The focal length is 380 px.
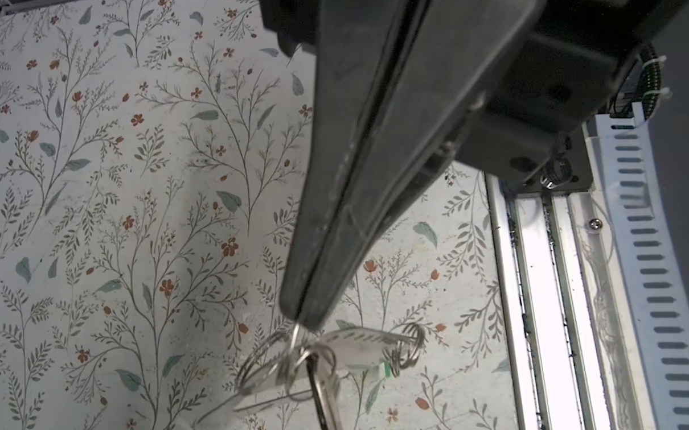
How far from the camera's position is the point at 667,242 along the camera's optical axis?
1.162 ft

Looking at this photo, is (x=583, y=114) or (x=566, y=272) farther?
(x=566, y=272)

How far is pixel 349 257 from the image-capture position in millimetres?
86

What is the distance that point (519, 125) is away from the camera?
0.431 feet

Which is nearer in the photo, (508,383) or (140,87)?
(508,383)

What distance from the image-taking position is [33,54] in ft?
1.687

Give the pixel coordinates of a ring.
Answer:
(292, 337)

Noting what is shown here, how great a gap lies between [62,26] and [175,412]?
535 millimetres

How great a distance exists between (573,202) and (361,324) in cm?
21.1

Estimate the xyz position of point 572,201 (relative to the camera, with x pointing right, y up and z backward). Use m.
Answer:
(0.196, 0.008, -0.373)

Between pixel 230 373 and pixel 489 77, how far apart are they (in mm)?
324

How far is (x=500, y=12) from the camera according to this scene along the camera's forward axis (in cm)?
8.4

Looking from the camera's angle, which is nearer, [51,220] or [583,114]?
[583,114]

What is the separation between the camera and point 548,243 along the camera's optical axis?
36.3cm

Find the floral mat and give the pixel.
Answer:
(40,270)

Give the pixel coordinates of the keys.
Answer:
(326, 406)

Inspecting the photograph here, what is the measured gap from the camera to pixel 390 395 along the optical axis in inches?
12.56

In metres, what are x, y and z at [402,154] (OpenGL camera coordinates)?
(0.011, 0.011, -0.085)

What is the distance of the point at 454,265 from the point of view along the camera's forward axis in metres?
0.358

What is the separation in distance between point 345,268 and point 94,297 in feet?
1.298
